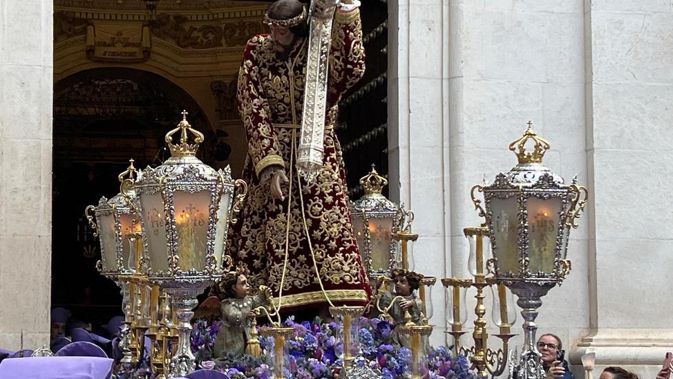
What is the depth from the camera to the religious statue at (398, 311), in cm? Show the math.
Opposite edges: (398, 269), (403, 346)
Physical size parallel to the image plane ≈ 38.7 cm
Apparent size = sqrt((403 - 398)^2 + (346 - 269)^2) = 77 px
Focal length ≈ 1650 px
Depth = focal length * physical size / apparent size = 1650 * 38.7 / 77 = 829.3 cm
